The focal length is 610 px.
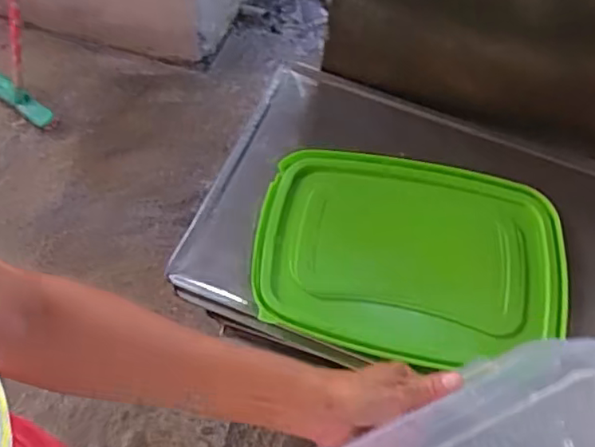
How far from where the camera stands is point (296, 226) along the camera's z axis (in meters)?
0.650

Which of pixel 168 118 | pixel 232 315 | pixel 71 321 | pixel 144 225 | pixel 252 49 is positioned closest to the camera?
pixel 71 321

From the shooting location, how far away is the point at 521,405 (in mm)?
395

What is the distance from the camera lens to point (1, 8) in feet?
5.202

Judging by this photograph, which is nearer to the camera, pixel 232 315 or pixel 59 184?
pixel 232 315

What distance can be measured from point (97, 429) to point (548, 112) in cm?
102.4

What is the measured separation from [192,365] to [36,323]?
107 mm

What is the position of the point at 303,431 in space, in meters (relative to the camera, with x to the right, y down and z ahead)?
(0.004, 0.149, 0.440)

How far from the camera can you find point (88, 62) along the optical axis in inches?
65.81

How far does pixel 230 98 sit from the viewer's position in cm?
167.9

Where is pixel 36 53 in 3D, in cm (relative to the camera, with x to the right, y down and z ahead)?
(-71.7, -46.5, 168.6)

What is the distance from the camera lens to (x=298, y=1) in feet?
6.114

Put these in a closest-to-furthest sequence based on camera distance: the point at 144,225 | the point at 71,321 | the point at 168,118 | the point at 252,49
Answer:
1. the point at 71,321
2. the point at 144,225
3. the point at 168,118
4. the point at 252,49

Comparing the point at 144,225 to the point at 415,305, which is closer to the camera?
the point at 415,305

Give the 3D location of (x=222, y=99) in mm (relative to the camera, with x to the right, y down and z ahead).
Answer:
(-207, -340, 1683)

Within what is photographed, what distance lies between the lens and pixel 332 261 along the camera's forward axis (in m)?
0.635

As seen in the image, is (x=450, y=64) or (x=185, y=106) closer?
(x=450, y=64)

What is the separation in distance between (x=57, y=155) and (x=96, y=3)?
0.409 metres

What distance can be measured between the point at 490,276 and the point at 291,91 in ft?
1.048

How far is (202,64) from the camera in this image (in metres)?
1.651

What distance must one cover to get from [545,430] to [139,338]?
0.898 ft

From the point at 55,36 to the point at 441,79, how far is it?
1.321 metres

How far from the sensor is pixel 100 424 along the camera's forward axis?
48.90 inches
